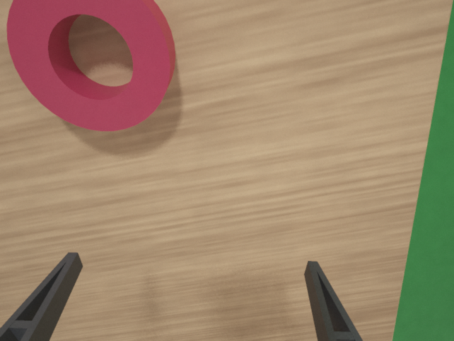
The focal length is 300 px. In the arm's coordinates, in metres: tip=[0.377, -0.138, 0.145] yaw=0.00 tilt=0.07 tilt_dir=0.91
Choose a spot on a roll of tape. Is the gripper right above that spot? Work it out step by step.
Roll of tape: at (65, 79)
Where the gripper would land: (201, 163)
Error right in the picture ≈ -0.055 m
Error up in the picture ≈ 0.049 m
Picture right, in the arm's axes = (cos(yaw), sin(yaw)) = (cos(0.00), sin(0.00)) = (1.000, 0.000)
Picture up, in the arm's axes = (-sin(yaw), cos(yaw)) = (0.000, 1.000)
Move = error right * picture right + error up * picture up = -0.055 * (1.000, 0.000) + 0.049 * (0.000, 1.000) = (-0.055, 0.049) m
New position = tip + move = (0.377, -0.138) + (-0.055, 0.049) = (0.322, -0.089) m
Distance to move = sqrt((-0.055)^2 + 0.049^2) = 0.074 m
Lined up (within 0.02 m)? 0.074 >= 0.02, so no
